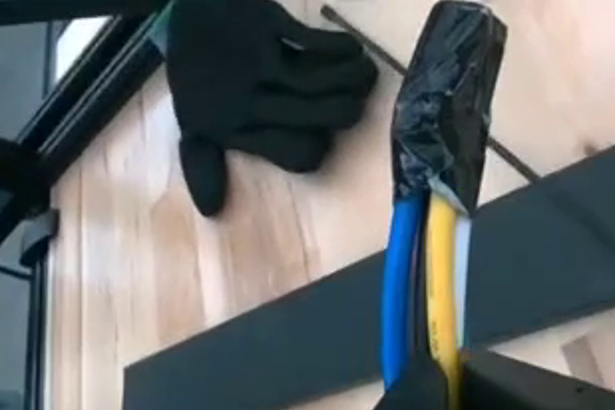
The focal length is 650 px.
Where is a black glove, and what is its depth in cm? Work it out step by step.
Position in the image: (271, 78)
Edges: (206, 213), (286, 11)
Span in pixels = sqrt((286 - 206)^2 + (213 - 11)^2) = 217 px
Physical span: about 11.8 cm
Distance from the camera = focal length * physical span / span in pixels = 650 * 11.8 / 217 = 35.3 cm
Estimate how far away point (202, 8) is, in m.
0.375
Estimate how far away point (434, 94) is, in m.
0.110
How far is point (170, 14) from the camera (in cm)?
40.9
